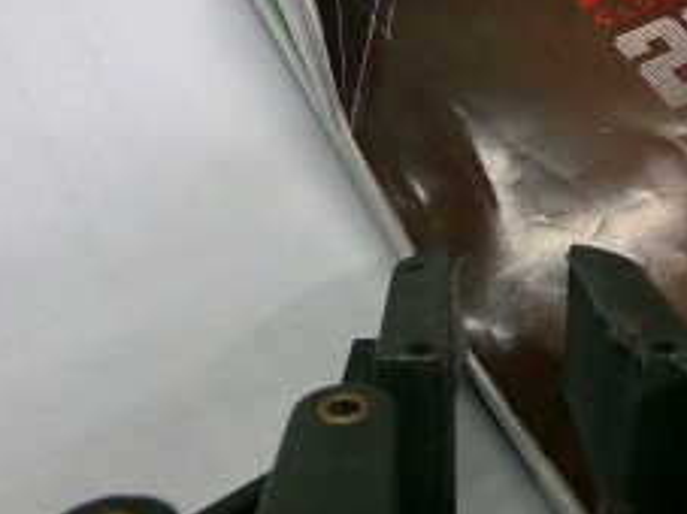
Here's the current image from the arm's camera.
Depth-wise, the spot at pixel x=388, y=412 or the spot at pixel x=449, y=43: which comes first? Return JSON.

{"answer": "spot at pixel x=388, y=412"}

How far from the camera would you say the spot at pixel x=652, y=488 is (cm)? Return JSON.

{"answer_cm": 7}

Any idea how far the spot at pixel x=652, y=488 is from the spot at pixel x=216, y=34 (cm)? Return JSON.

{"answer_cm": 13}

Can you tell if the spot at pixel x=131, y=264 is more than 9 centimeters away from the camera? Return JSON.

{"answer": true}

